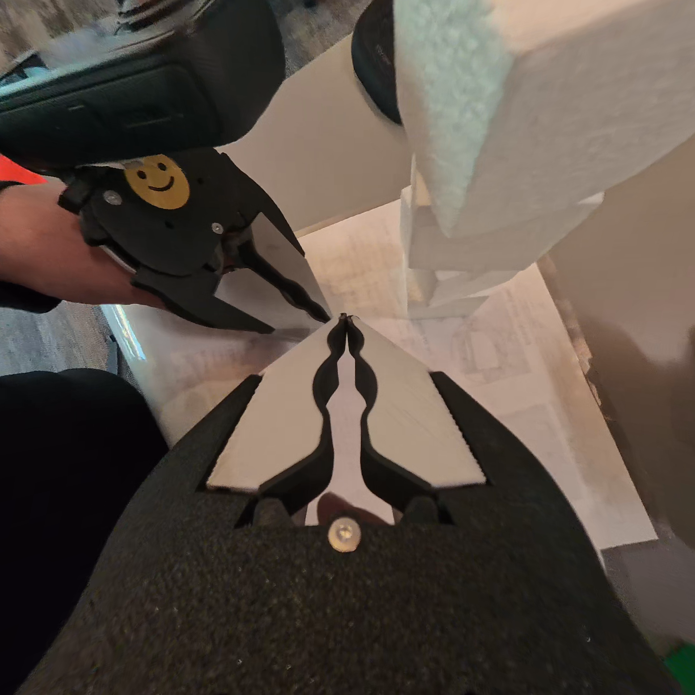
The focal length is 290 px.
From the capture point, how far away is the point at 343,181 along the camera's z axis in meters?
0.25

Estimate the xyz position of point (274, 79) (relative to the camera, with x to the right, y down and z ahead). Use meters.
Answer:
(-0.021, -0.078, 0.085)

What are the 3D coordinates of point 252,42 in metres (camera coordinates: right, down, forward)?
(-0.025, -0.079, 0.075)

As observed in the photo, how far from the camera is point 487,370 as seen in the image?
213 millimetres

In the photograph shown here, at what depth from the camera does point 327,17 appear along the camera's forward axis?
4.057 ft

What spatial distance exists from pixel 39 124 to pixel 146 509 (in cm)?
12.2

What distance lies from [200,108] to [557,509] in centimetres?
12.4

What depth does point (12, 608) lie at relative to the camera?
117 mm

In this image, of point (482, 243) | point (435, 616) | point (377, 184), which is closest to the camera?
point (435, 616)

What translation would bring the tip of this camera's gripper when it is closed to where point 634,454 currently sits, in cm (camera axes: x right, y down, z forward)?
(18.9, 8.4, 3.9)

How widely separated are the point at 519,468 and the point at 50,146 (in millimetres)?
175

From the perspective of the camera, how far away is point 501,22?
0.112ft

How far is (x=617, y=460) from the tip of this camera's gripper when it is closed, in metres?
0.20

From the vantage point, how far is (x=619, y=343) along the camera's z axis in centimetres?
20.2

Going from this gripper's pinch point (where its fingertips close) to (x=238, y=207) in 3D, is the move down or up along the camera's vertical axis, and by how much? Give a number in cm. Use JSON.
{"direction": "up", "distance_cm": 6.3}

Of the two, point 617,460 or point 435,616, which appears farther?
point 617,460

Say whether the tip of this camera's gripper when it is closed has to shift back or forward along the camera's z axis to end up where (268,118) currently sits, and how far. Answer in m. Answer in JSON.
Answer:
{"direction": "forward", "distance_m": 0.117}

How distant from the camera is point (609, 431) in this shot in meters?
0.20

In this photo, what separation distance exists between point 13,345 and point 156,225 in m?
1.75

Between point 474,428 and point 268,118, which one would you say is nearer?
point 474,428

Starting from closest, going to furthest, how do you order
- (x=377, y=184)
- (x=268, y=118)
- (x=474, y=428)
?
(x=474, y=428) < (x=377, y=184) < (x=268, y=118)

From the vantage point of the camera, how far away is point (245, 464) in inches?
2.65

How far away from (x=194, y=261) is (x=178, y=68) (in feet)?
0.28

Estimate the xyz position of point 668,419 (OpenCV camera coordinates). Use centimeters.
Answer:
(21.1, 4.7, 19.2)

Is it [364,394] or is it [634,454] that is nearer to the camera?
[364,394]

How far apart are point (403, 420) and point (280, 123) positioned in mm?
303

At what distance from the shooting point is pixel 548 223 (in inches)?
3.42
